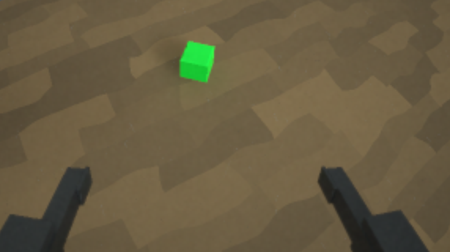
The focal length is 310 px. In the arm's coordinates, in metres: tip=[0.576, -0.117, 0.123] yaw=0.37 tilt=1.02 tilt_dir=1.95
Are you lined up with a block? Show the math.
Block: at (197, 62)
Where the gripper would land if lowered straight down: (200, 222)
Error right in the picture ≈ -0.003 m
Error up in the picture ≈ 0.137 m
Picture right, in the arm's axes = (cos(yaw), sin(yaw)) = (cos(0.37), sin(0.37)) = (0.932, 0.362)
Picture up, in the arm's axes = (-sin(yaw), cos(yaw)) = (-0.362, 0.932)
Move = error right × picture right + error up × picture up = -0.003 × (0.932, 0.362) + 0.137 × (-0.362, 0.932) = (-0.052, 0.127) m
Target = tip + move = (0.576, -0.117) + (-0.052, 0.127) = (0.524, 0.010) m
Length of the move = √((-0.052)² + 0.127²) = 0.137 m
Lined up (within 0.02 m)? 0.137 ≥ 0.02, so no
